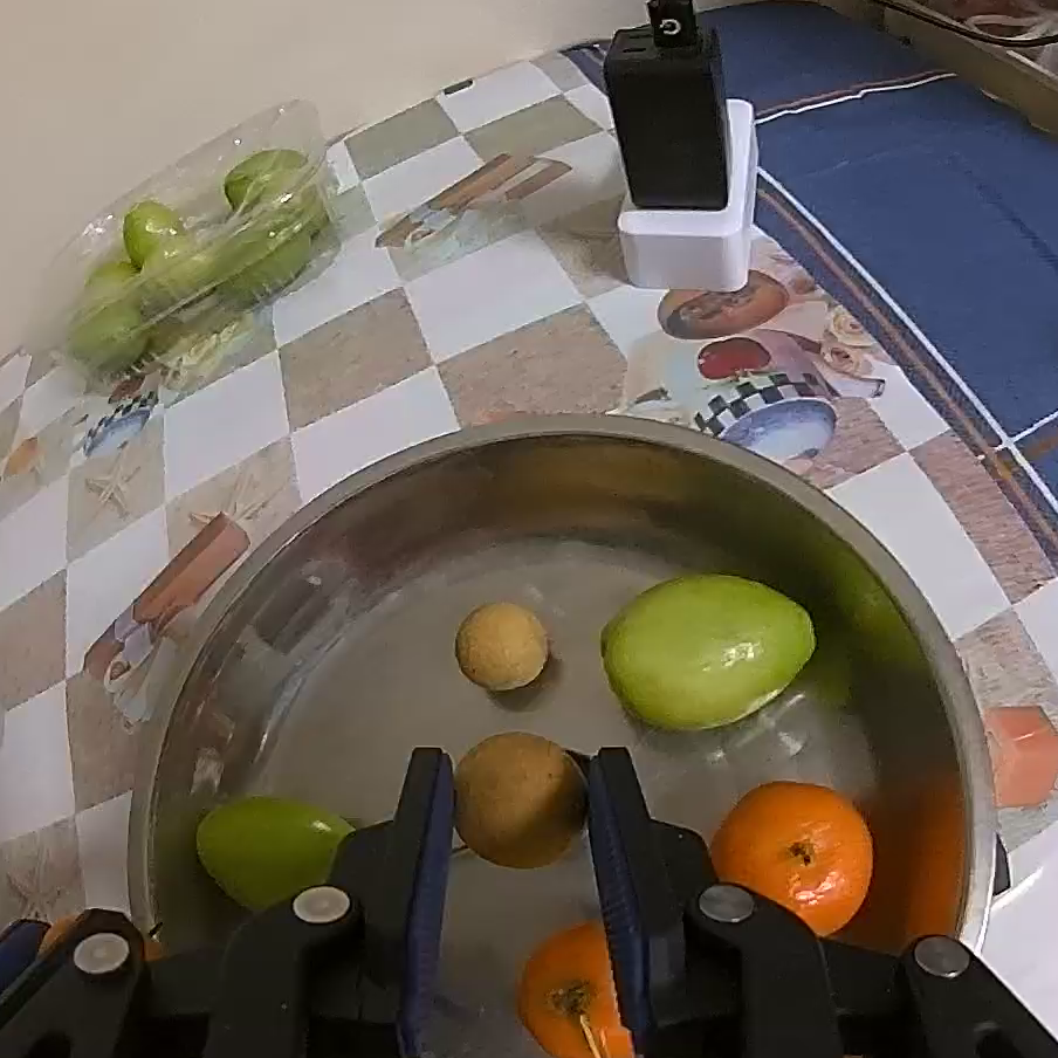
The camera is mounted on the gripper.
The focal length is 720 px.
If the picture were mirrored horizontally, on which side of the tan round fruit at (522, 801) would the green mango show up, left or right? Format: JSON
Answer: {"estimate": "left"}
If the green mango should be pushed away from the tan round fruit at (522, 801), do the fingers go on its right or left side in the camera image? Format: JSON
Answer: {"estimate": "left"}
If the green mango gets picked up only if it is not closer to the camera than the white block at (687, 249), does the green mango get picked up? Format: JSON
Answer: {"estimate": "no"}
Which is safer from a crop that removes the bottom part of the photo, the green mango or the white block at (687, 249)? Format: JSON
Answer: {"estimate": "the white block"}
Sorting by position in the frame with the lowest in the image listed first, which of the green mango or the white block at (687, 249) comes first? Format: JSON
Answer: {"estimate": "the green mango"}
